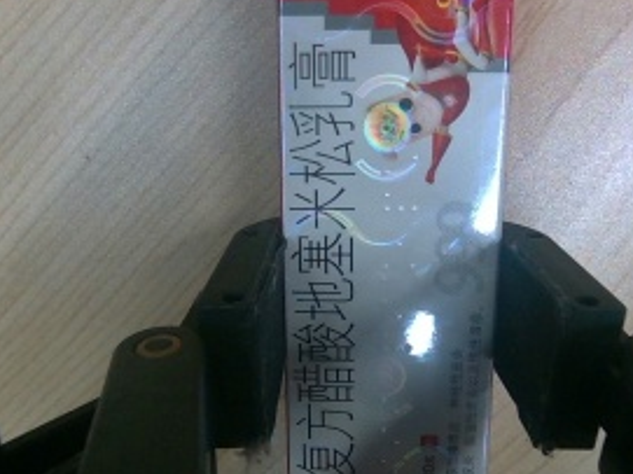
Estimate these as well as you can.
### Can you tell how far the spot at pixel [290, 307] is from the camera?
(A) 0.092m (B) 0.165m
A

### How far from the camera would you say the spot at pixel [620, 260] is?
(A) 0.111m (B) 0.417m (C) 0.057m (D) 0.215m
A

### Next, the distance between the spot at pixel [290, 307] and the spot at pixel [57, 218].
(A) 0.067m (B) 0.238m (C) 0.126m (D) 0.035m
A

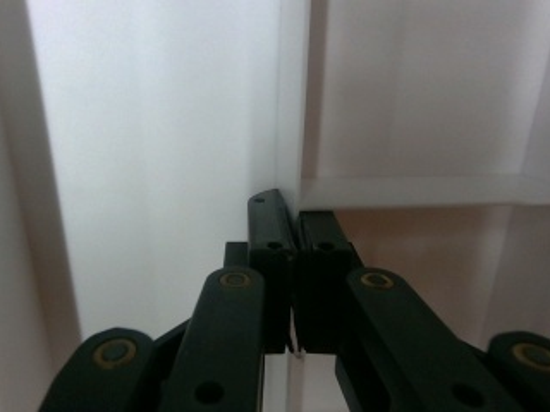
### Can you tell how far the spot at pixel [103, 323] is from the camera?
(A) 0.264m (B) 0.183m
B

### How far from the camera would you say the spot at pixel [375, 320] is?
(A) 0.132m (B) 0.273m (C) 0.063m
C

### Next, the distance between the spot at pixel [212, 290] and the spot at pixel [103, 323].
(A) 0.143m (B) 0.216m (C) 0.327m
A

